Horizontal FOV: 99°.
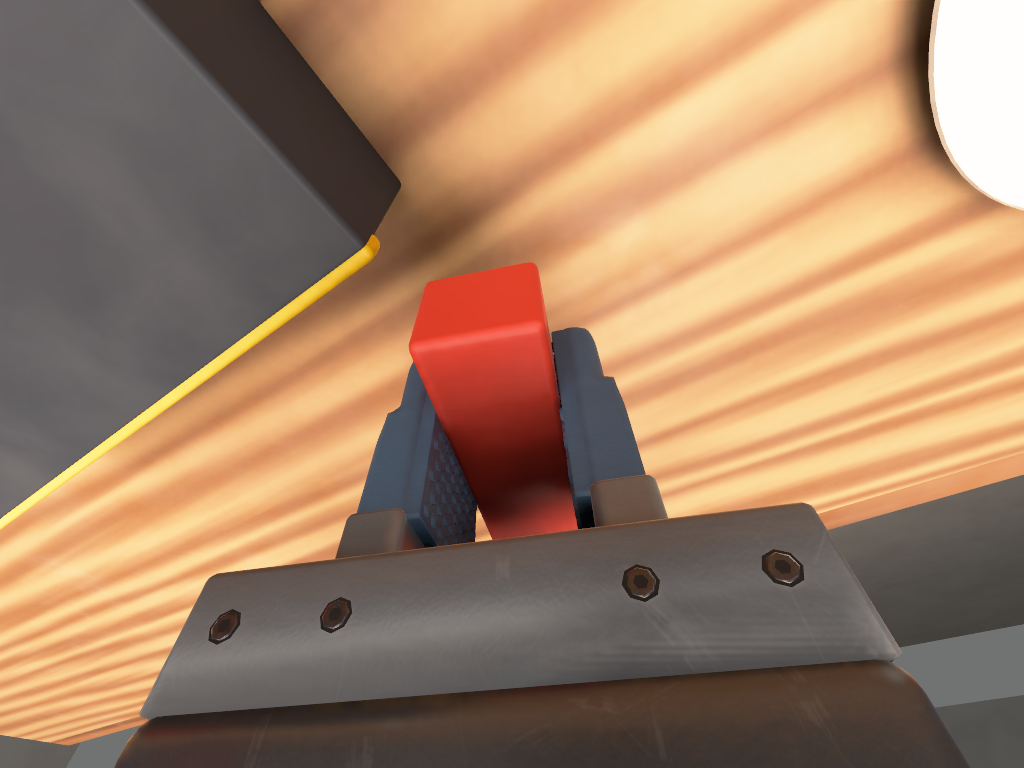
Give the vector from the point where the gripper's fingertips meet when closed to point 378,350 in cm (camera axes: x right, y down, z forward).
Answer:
(-6.2, -1.7, 7.1)

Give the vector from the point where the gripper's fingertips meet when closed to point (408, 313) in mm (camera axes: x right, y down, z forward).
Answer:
(-45, -32, 59)

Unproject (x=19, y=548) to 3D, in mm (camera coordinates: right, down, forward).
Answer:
(-349, 117, 311)

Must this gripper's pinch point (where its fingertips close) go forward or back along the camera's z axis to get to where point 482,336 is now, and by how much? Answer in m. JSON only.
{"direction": "back", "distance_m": 0.046}

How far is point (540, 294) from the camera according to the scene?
0.09 metres

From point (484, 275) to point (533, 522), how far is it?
7.1 cm

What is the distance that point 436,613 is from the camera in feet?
0.20

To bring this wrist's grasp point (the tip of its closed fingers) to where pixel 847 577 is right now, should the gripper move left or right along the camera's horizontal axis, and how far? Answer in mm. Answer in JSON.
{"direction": "right", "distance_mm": 41}

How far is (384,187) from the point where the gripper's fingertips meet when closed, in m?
0.08

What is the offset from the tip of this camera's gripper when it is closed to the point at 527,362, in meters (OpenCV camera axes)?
(0.003, -0.006, -0.042)

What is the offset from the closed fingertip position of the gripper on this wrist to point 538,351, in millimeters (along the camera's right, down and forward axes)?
(5, -8, -44)

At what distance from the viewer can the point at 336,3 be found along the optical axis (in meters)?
0.12

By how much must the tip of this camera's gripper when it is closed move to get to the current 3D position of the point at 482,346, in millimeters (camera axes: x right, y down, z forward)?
(-6, -9, -45)

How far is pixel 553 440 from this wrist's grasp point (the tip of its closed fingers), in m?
0.03

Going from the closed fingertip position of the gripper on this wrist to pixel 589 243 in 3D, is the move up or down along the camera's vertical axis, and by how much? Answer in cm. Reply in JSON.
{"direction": "up", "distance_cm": 5.7}

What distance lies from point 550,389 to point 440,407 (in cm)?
2.5

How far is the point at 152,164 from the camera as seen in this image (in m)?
0.10

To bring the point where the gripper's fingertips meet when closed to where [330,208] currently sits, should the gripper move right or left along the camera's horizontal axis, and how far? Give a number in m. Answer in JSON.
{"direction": "left", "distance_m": 0.045}

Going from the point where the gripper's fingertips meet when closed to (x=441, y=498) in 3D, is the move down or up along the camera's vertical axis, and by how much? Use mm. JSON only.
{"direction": "down", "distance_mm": 23}
